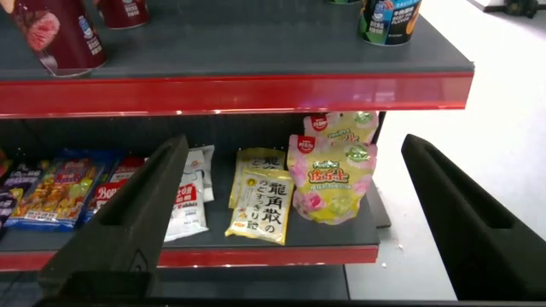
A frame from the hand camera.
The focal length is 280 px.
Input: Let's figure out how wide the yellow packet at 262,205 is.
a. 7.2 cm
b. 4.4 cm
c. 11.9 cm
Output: c
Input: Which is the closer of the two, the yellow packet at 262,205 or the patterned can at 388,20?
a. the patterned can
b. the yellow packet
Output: a
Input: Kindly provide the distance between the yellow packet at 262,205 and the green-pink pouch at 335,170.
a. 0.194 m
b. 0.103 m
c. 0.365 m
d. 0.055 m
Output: a
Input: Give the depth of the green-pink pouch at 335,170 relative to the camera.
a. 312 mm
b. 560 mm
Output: b
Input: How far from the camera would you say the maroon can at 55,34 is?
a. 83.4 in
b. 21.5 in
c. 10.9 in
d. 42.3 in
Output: c
